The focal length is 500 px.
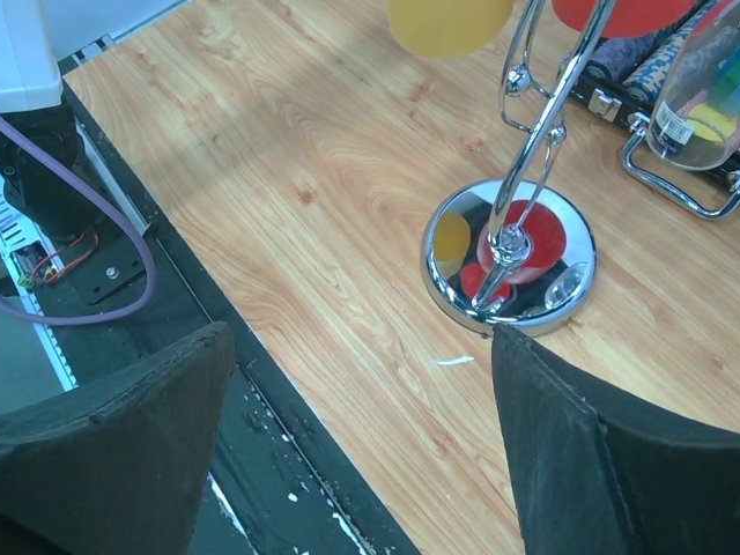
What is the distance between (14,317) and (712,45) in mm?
567

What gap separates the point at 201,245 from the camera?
470mm

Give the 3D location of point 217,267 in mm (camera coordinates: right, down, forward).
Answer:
(-139, -9, 457)

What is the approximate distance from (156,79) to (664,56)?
533 mm

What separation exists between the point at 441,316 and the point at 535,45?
330mm

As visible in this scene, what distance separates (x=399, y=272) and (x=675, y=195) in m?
0.252

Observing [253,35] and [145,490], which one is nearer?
[145,490]

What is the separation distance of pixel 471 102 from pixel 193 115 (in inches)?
11.76

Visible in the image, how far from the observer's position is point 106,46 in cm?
63.7

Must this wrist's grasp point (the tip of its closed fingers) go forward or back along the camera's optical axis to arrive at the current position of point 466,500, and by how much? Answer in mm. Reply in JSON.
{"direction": "forward", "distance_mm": 205}

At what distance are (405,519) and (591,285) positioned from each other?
0.231 m

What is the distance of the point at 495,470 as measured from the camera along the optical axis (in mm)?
361

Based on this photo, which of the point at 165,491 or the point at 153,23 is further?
the point at 153,23

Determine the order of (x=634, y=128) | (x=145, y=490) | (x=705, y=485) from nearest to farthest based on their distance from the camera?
(x=705, y=485) < (x=145, y=490) < (x=634, y=128)

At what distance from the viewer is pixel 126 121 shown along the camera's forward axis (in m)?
0.549

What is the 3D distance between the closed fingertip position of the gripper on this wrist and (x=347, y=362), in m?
0.262

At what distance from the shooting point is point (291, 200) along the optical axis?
480 millimetres

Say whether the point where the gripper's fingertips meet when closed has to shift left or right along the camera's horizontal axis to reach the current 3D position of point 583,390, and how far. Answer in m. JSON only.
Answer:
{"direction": "right", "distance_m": 0.043}

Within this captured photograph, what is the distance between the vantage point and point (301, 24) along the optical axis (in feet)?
1.916

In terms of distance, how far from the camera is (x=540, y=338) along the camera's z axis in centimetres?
39.7

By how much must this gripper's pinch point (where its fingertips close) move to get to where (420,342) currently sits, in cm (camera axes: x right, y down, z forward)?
(4.5, 3.6, 25.7)

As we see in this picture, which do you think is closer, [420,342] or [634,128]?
[420,342]

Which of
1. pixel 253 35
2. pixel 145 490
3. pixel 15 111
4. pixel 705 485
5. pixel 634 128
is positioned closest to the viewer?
pixel 705 485

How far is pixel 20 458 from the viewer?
0.063m

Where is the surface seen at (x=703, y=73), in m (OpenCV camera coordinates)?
(0.179, -0.110, 0.261)

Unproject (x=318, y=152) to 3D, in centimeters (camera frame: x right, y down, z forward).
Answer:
(-5.2, -12.7, 50.1)

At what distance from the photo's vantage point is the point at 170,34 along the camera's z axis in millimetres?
602
